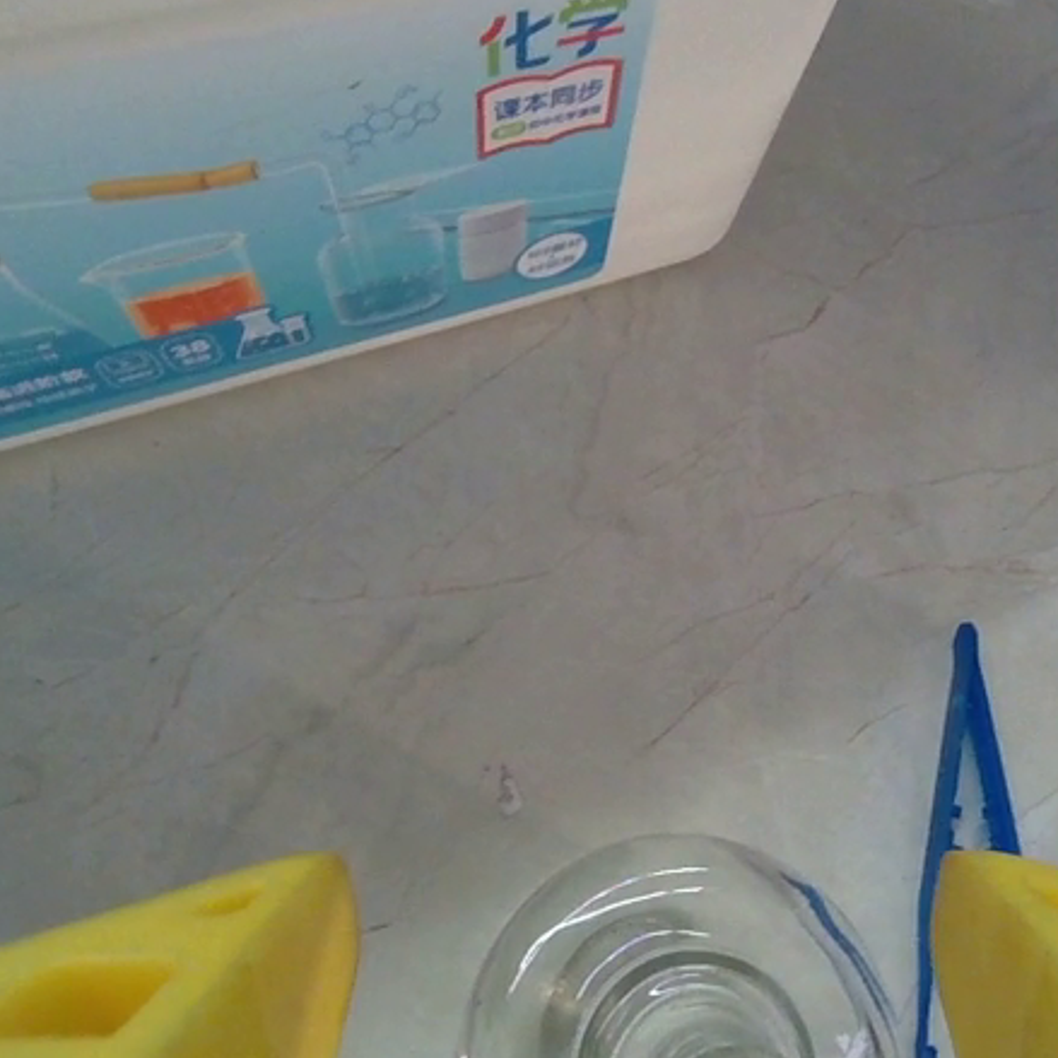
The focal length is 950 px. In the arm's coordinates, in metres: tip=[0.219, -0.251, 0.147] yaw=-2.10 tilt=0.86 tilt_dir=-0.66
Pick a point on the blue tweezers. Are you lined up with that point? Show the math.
Blue tweezers: at (948, 777)
Where the gripper would land if lowered straight down: (561, 924)
Offset right in the picture ≈ 0.092 m
Offset up in the picture ≈ 0.033 m
Picture right, in the arm's axes = (cos(yaw), sin(yaw)) = (cos(-2.10), sin(-2.10)) = (-0.505, -0.863)
Picture up, in the arm's axes = (-sin(yaw), cos(yaw)) = (0.863, -0.505)
Move = offset right · picture right + offset up · picture up = 0.092 · (-0.505, -0.863) + 0.033 · (0.863, -0.505) = (-0.018, -0.096) m
Target = tip + move = (0.219, -0.251) + (-0.018, -0.096) = (0.201, -0.347) m
Length of the move = √((-0.018)² + (-0.096)²) = 0.098 m
Lined up (within 0.02 m)? 0.098 ≥ 0.02, so no
